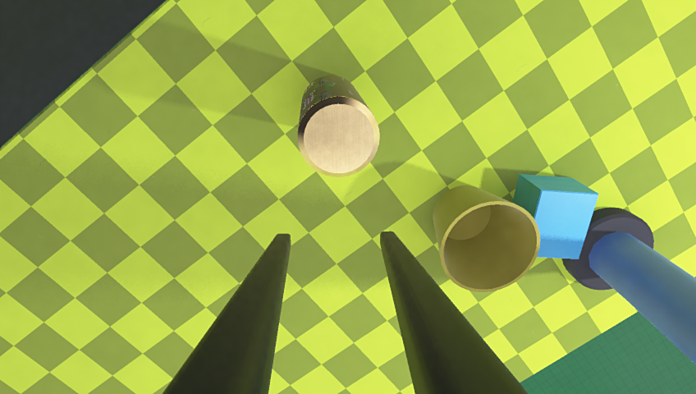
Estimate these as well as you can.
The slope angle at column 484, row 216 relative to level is 0 deg.
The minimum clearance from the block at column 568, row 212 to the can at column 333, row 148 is 173 mm.
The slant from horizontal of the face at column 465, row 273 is 80 deg.
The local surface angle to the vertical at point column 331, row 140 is 90 deg.
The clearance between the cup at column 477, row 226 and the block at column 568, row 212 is 10 mm.
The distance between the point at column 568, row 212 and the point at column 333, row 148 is 251 mm.
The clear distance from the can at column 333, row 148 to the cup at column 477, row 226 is 104 mm.
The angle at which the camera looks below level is 69 deg.
